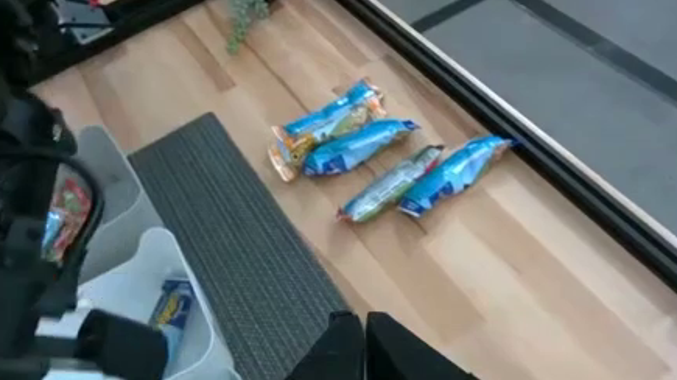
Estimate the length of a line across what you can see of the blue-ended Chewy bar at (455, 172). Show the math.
Actual span ≈ 12.3 cm
Edge pixels: (405, 213), (500, 137)
Span in pixels = sqrt((500 - 405)^2 + (213 - 137)^2) = 122 px
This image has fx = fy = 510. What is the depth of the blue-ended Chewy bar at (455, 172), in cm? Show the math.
Distance = focal length * actual span / span in pixels = 510 * 12.3 / 122 = 51.4 cm
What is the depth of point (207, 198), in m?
0.547
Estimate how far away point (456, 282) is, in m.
0.452
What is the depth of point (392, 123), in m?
0.527
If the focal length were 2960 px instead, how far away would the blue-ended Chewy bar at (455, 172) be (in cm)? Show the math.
Distance = focal length * actual span / span in pixels = 2960 * 12.3 / 122 = 298.4 cm
